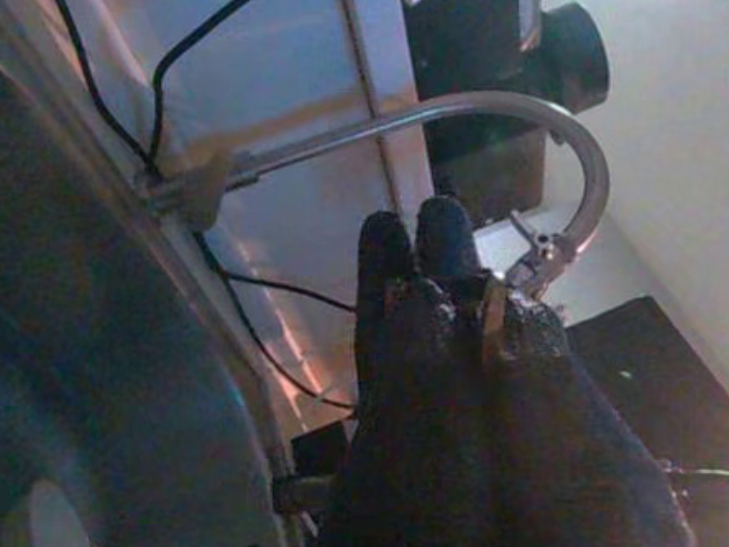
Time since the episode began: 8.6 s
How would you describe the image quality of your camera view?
Dim, grainy and somewhat blurry
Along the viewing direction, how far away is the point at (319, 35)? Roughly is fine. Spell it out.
fifty centimetres
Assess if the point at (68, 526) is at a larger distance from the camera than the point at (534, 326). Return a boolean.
true
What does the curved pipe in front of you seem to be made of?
It seems to be made of shiny metal.
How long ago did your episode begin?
Your episode began 8.6 s ago.
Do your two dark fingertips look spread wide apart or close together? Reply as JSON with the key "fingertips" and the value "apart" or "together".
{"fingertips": "together"}
